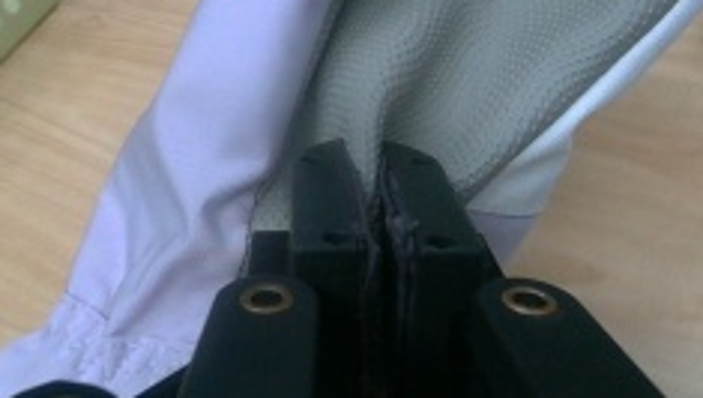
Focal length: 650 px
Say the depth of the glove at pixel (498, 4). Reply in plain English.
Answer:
Measured from the camera, the glove at pixel (498, 4) is 5.1 in away.
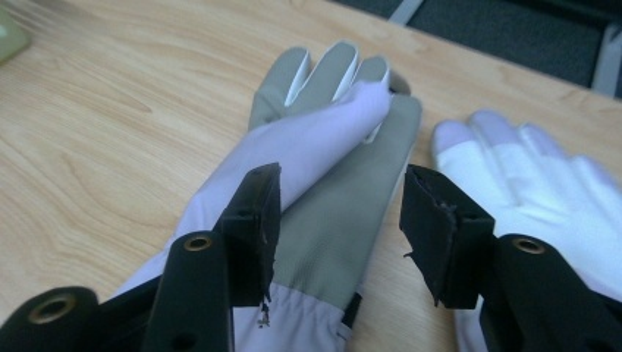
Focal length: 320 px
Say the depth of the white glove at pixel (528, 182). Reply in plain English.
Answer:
Measured from the camera, the white glove at pixel (528, 182) is 6.7 in away.
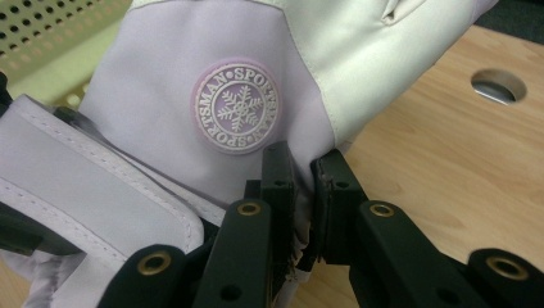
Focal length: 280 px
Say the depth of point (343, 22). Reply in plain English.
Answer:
Measured from the camera, point (343, 22) is 3.3 in away.
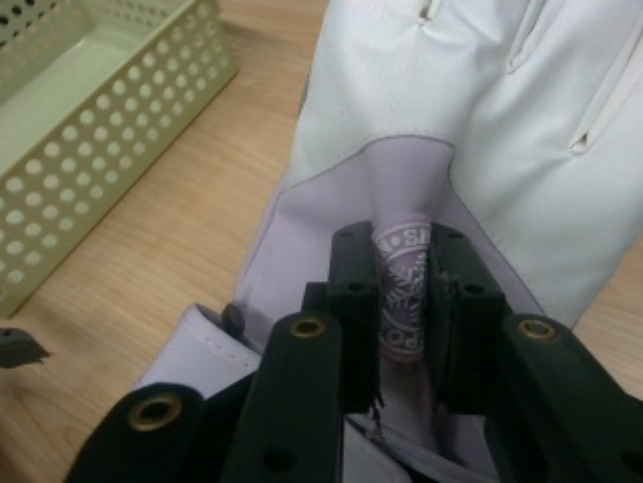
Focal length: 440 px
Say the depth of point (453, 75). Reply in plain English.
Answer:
Measured from the camera, point (453, 75) is 3.6 in away.
